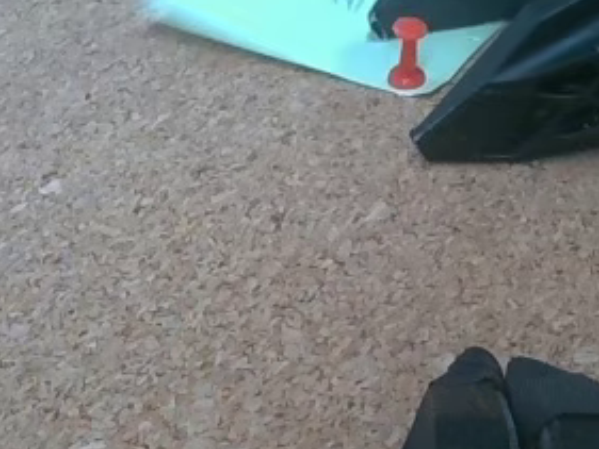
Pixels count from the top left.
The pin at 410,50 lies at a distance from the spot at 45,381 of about 9.1 centimeters.
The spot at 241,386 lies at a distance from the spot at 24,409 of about 3.0 centimeters.
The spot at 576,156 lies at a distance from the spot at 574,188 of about 0.9 centimeters.
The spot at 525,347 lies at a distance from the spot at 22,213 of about 9.2 centimeters.
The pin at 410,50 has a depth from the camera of 16.7 centimeters.
